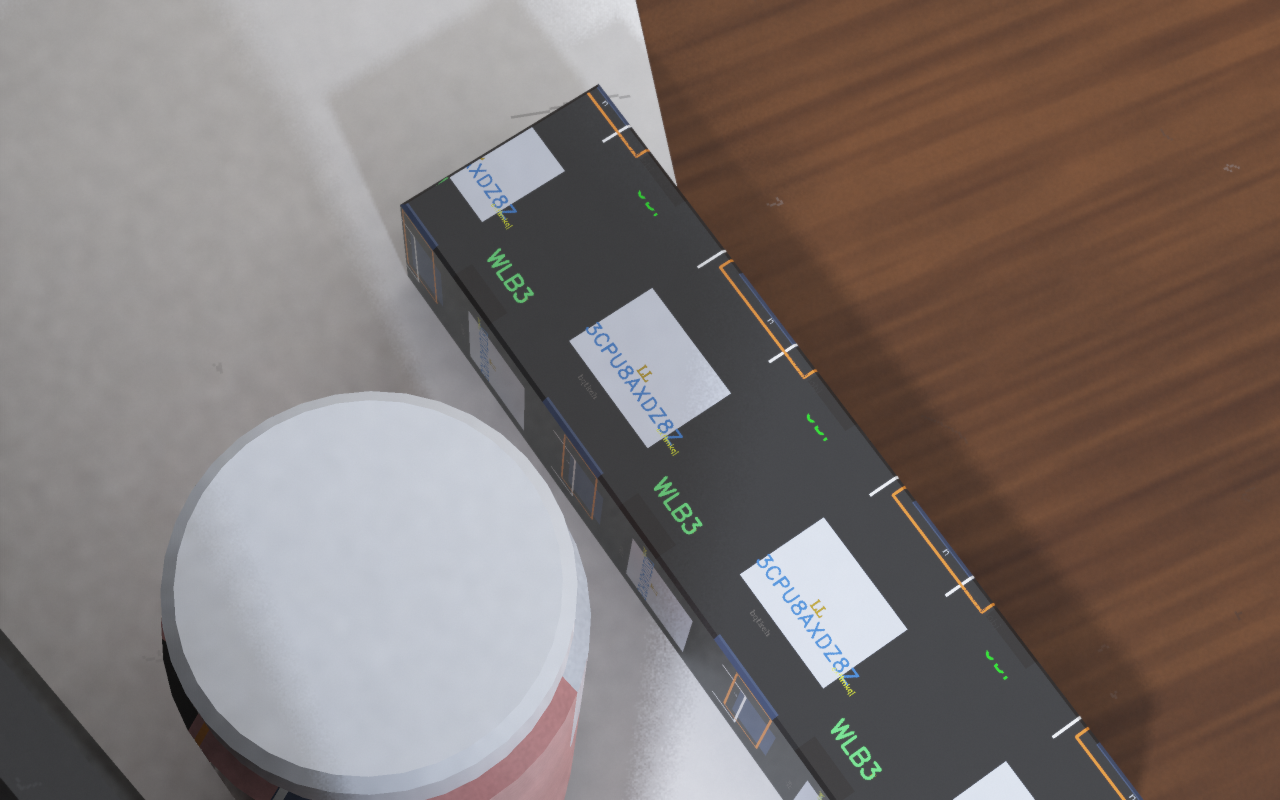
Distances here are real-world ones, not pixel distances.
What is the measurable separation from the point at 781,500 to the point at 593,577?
0.049 meters

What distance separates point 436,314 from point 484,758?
0.163 metres

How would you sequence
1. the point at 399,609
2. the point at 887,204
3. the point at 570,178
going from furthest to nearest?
the point at 887,204 > the point at 570,178 > the point at 399,609

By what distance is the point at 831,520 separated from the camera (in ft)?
1.342

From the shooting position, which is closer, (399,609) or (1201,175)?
(399,609)

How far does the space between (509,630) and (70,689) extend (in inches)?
5.91

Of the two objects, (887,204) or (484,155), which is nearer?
(484,155)

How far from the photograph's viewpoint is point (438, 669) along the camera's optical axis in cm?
30.6

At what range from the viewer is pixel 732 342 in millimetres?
419

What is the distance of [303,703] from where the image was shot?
0.998ft

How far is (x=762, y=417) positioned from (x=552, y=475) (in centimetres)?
5.0

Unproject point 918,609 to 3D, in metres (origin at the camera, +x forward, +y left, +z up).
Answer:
(0.405, -0.048, -0.036)

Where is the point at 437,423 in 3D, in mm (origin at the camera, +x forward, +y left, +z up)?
(317, 28, -3)

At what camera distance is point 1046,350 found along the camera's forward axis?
1.519 feet

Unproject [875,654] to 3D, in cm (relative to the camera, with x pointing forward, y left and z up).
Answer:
(40.2, -4.1, -4.4)

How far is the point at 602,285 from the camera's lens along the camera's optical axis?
42.1cm

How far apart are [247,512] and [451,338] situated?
146 millimetres

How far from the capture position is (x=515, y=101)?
1.549 ft

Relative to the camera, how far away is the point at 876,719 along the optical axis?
1.305ft

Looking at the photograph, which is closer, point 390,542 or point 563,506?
point 390,542

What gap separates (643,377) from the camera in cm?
41.6

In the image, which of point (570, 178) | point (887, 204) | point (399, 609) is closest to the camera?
point (399, 609)
